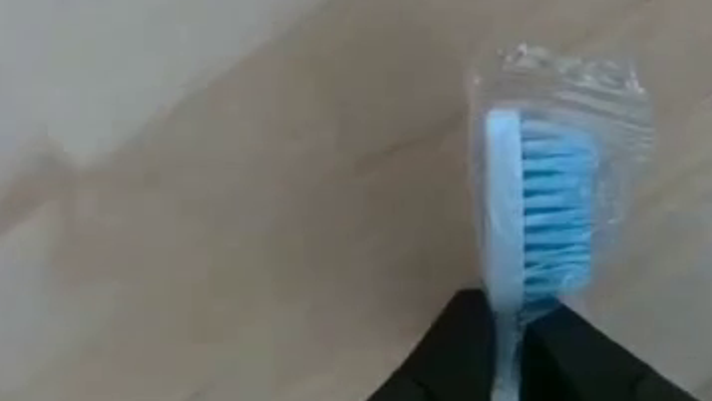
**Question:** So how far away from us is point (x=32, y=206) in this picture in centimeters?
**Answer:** The camera is 10.2 centimeters from point (x=32, y=206).

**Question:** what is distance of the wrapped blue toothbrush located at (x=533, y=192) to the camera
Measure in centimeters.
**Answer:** Depth: 8.5 centimeters.

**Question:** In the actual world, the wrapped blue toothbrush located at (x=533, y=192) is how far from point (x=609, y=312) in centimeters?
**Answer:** 3.4 centimeters or so.

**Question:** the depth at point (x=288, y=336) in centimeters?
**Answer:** Somewhere near 10.6 centimeters.

